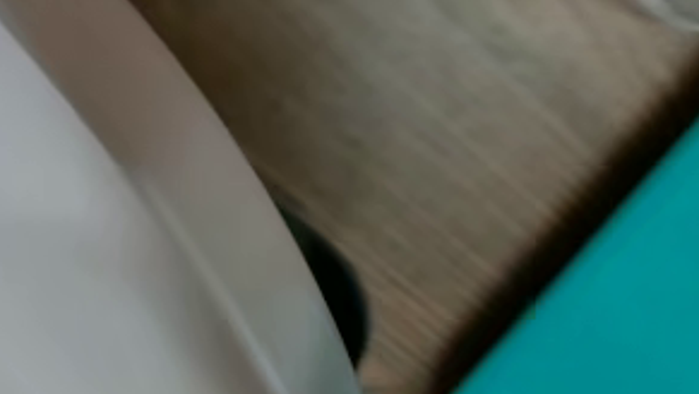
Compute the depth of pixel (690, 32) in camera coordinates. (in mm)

approx. 201 mm

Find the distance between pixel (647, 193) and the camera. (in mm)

approx. 206 mm

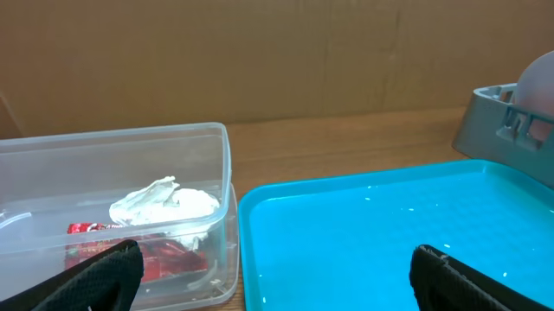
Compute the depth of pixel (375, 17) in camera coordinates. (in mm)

approx. 553 mm

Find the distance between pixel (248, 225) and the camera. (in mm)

approx. 344 mm

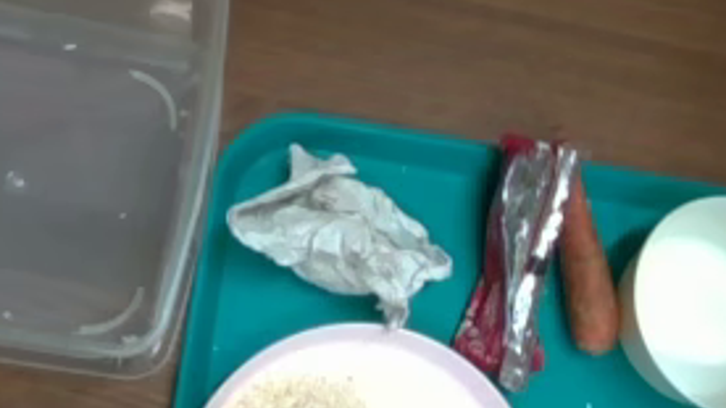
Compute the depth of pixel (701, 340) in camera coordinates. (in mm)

approx. 476 mm

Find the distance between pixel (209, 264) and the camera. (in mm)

approx. 445 mm

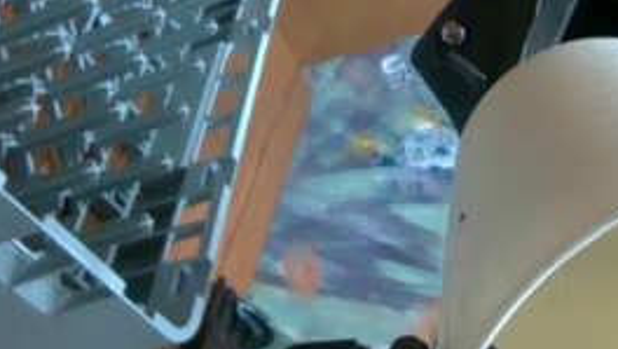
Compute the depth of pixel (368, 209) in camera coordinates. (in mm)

approx. 1136 mm

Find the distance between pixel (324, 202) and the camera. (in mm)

approx. 1141 mm

